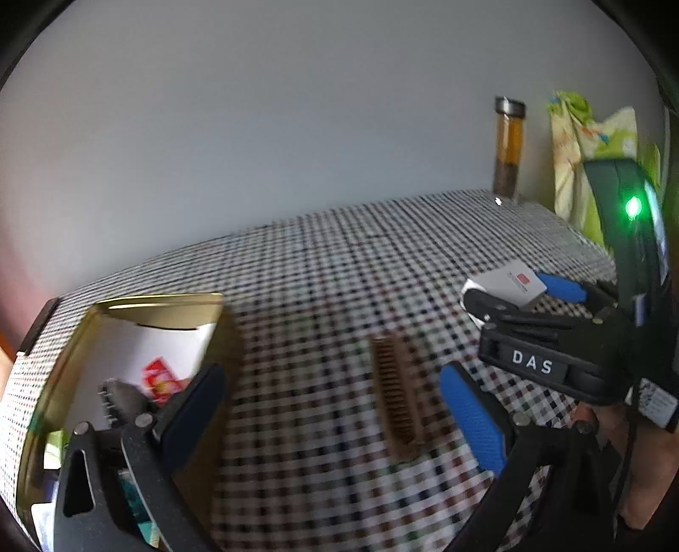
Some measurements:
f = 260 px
What distance is the surface at (306, 203) from the camera at? Reply in plain English.
Answer:
That's 41.5 centimetres.
Can you tell how far the brown wooden comb near (397, 404) is from the camera? Reply in plain English.
Answer:
It's about 15.9 centimetres away.
Give me the range from the camera to the gold tin near (161, 310). Reply in plain English.
Answer:
About 21.1 centimetres.
